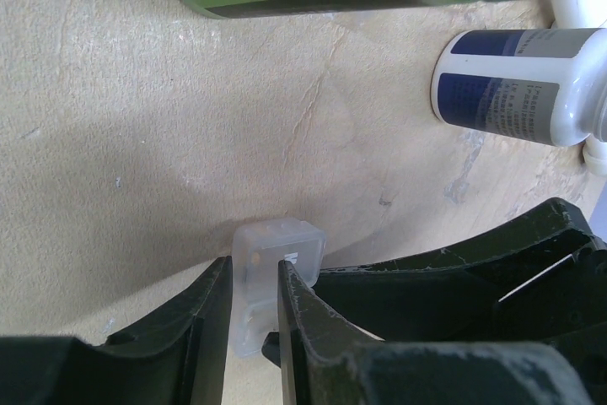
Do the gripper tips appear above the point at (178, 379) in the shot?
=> Yes.
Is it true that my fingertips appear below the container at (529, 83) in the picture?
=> Yes.
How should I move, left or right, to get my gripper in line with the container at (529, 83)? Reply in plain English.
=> right
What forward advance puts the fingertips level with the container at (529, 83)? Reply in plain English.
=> About 6.3 cm, forward only.
